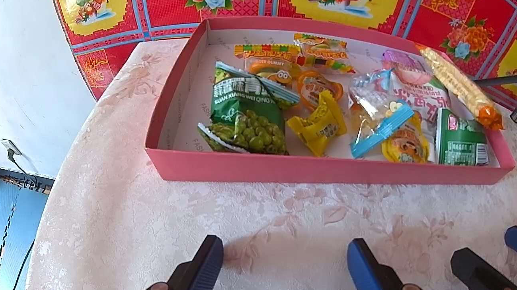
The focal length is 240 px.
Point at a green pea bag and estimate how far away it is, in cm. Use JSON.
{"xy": [248, 122], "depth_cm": 12.3}
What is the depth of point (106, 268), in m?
0.103
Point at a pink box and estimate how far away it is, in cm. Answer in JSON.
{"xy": [215, 40], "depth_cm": 21.2}
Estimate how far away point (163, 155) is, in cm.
11.2
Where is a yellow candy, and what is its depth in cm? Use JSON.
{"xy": [325, 122], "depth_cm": 14.2}
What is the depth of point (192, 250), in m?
0.118
